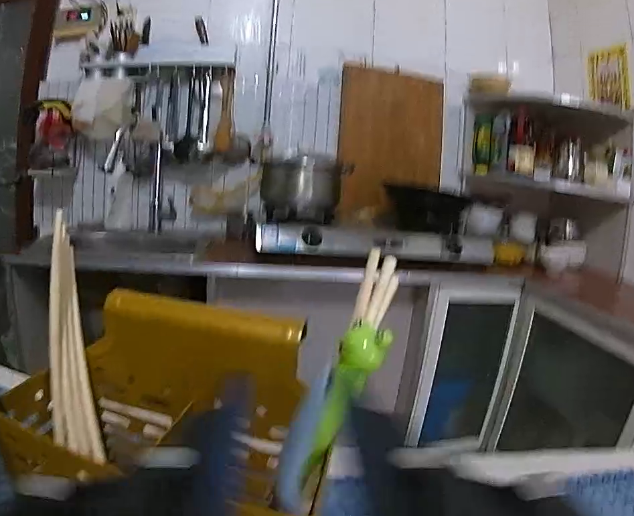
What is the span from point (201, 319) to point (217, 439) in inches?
3.92

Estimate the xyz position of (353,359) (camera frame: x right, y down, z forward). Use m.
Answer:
(0.014, 0.039, 0.157)

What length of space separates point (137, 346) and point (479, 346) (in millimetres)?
1152

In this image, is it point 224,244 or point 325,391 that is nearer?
point 325,391

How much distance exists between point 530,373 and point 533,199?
922mm

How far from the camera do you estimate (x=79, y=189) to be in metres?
1.406

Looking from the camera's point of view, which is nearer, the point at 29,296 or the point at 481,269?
the point at 29,296

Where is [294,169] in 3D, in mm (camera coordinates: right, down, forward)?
(-63, -252, 1154)

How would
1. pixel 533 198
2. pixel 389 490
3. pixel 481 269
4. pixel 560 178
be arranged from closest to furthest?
pixel 389 490
pixel 481 269
pixel 560 178
pixel 533 198

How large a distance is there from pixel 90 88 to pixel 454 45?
4.823 ft

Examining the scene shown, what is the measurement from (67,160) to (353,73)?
3.750 ft

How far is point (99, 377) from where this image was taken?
201 mm

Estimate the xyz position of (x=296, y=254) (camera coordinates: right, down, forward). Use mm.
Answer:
(-52, -10, 1080)

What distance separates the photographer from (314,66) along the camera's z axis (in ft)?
4.841

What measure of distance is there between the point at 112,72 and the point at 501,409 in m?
1.772

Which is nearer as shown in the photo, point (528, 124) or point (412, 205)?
point (412, 205)

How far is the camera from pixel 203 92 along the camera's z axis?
1357 millimetres

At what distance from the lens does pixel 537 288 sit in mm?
1064

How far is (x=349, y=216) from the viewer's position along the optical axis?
58.50 inches

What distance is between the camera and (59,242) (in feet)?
0.628

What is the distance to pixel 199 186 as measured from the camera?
144.7cm

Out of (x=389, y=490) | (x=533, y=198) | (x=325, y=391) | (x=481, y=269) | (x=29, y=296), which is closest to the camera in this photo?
(x=389, y=490)

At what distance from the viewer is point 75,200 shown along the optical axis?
4.635 ft
